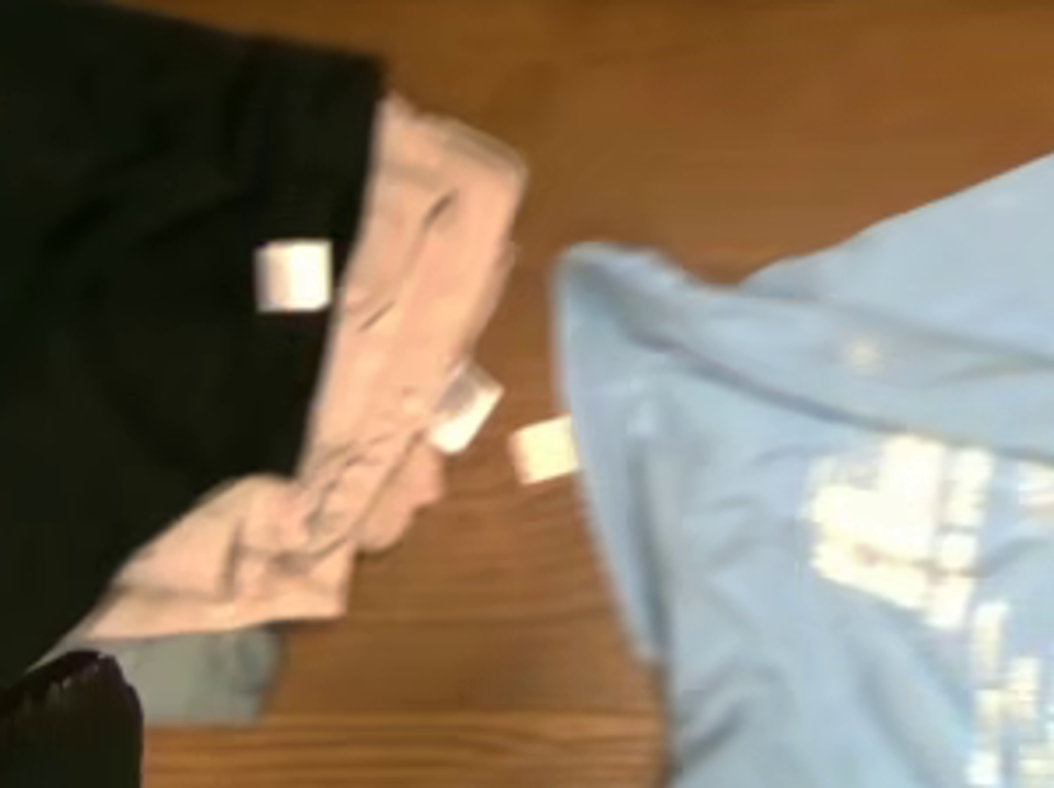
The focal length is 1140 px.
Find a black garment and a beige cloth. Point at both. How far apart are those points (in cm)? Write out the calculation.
Black garment: at (19, 369), depth ≈ 43.5 cm
Beige cloth: at (250, 562), depth ≈ 45.8 cm
Gap in the image plane ≈ 11.3 cm
Depth gap = 45.8 - 43.5 = 2.3 cm
Distance = sqrt(gap in the image plane^2 + depth gap^2) = sqrt(11.3^2 + 2.3^2) = 11.5 cm
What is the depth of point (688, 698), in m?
0.501
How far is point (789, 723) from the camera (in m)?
0.500
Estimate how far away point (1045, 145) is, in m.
0.599
